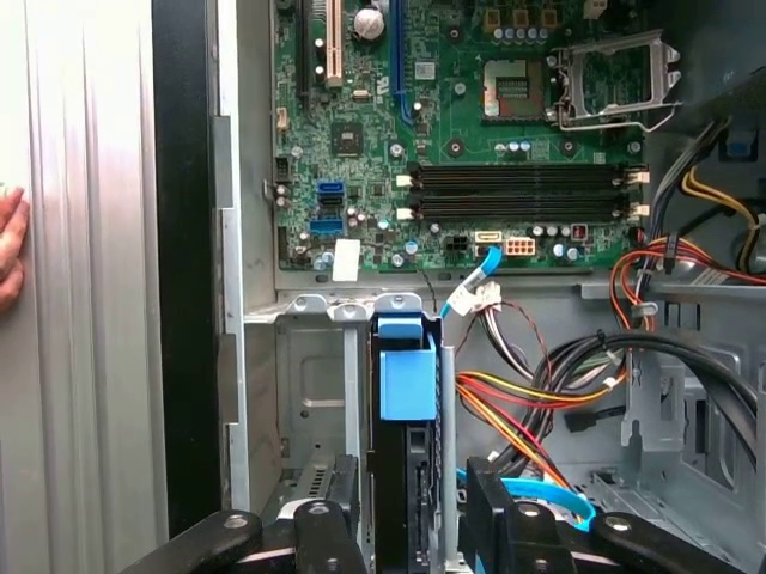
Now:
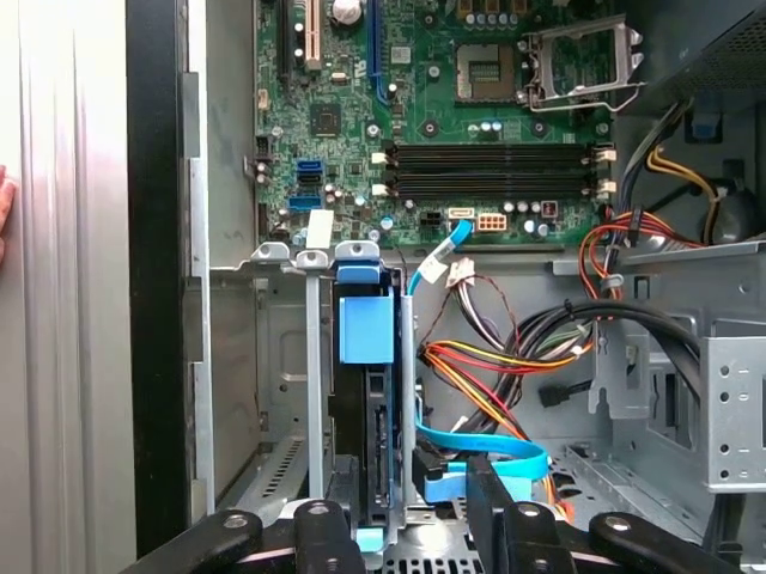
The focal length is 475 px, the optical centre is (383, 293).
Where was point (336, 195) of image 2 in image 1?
[359, 219]
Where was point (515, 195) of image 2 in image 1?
[543, 218]
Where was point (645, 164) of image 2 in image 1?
[680, 186]
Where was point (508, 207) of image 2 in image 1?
[536, 230]
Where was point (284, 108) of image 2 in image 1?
[303, 127]
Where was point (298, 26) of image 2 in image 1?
[318, 42]
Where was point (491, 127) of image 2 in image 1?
[519, 147]
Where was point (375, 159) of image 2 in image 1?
[399, 182]
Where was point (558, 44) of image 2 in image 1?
[589, 60]
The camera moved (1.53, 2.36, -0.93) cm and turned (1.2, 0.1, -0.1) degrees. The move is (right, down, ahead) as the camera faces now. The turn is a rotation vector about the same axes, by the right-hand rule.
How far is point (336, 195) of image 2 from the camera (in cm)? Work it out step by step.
Same point in image 1: (359, 219)
Lens distortion: small
Corrected for the turn = (359, 219) rotated by (-1.2, -0.1, 0.1) degrees = (358, 229)
Parallax in y = 229 - 195 = 34 px
Pixels from centre = 229 - 293 = -64 px
Depth = (focal length · move down - pixels from centre · move ahead) / parallax = (475 · 2.36 - (-64) · (-0.93)) / 34 = (1121 - 59.52) / 34 = 1061.48 / 34 = 31.2 cm
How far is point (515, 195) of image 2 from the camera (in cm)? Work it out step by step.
Same point in image 1: (543, 218)
Lens distortion: small
Corrected for the turn = (543, 218) rotated by (-1.2, -0.1, 0.1) degrees = (542, 228)
Parallax in y = 228 - 195 = 33 px
Pixels from centre = 228 - 293 = -65 px
Depth = (focal length · move down - pixels from centre · move ahead) / parallax = (475 · 2.36 - (-65) · (-0.93)) / 33 = (1121 - 60.45) / 33 = 1060.55 / 33 = 32.1 cm
